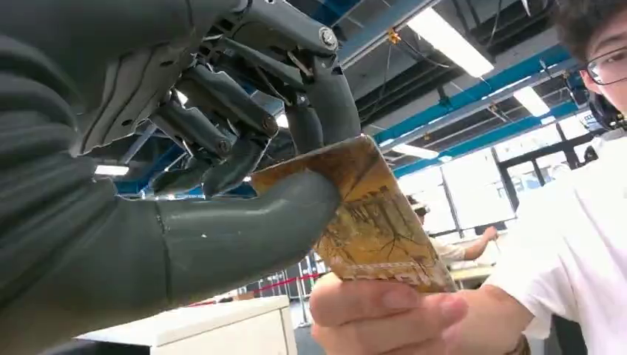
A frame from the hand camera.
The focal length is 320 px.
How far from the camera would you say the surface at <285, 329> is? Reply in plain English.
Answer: From the lens, the surface at <285, 329> is about 0.524 m away.
